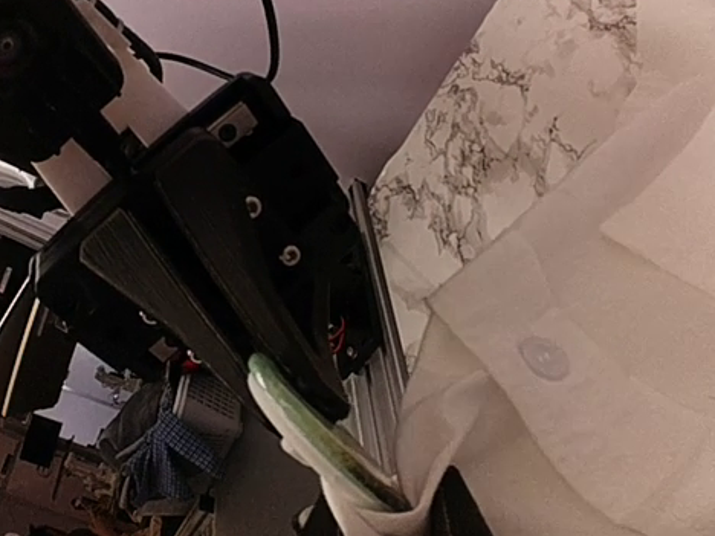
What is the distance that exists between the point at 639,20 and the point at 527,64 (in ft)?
0.476

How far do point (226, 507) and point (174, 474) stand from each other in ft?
0.297

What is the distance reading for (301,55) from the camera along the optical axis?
623 millimetres

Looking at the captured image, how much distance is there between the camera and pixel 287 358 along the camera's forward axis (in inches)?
4.17

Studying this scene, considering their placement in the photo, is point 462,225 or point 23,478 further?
point 23,478

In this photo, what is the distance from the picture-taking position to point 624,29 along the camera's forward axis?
31.7 centimetres

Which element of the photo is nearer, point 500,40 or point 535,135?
point 535,135

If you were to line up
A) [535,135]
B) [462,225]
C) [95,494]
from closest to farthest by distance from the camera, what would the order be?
[535,135] < [462,225] < [95,494]

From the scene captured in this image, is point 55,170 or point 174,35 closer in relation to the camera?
point 55,170

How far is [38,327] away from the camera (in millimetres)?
862

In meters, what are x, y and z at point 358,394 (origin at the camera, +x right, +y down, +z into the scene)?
(0.000, 0.118, 0.484)

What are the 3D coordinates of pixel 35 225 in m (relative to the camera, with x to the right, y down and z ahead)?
(-0.498, -0.058, 0.711)

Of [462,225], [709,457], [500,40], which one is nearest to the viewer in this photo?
[709,457]

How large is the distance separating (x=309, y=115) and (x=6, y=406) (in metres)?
0.785

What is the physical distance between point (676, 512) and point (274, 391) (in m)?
0.163

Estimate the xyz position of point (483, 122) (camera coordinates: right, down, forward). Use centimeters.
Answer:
(11.6, -13.3, 46.3)

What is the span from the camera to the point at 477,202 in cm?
42.3

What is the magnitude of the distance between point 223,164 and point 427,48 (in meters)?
0.567

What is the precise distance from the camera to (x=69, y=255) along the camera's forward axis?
137 mm

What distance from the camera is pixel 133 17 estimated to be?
0.569 meters

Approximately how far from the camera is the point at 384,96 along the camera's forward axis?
663mm

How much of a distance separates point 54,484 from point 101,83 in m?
3.524

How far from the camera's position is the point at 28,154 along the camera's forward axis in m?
0.116
